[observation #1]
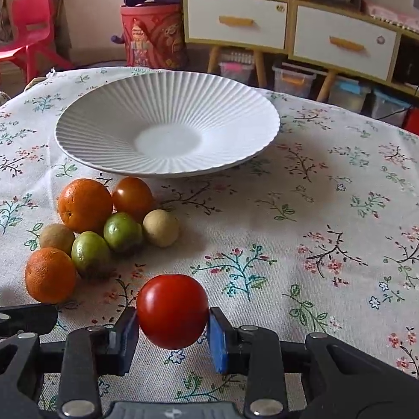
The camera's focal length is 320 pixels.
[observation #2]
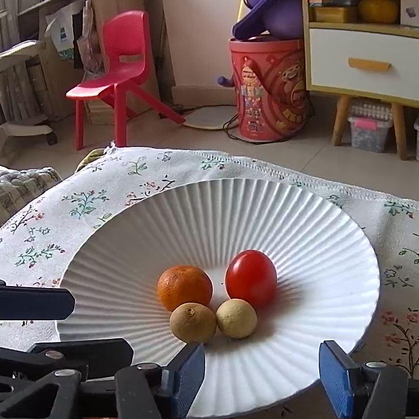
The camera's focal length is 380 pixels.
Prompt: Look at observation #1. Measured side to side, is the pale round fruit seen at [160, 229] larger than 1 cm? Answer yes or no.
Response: Yes

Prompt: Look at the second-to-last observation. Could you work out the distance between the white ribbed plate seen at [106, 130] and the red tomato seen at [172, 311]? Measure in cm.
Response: The distance is about 22.8 cm.

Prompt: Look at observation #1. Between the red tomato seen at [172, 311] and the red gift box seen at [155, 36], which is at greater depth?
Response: The red gift box is further.

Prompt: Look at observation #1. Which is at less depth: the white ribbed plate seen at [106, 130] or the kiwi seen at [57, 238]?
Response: The kiwi is nearer the lens.

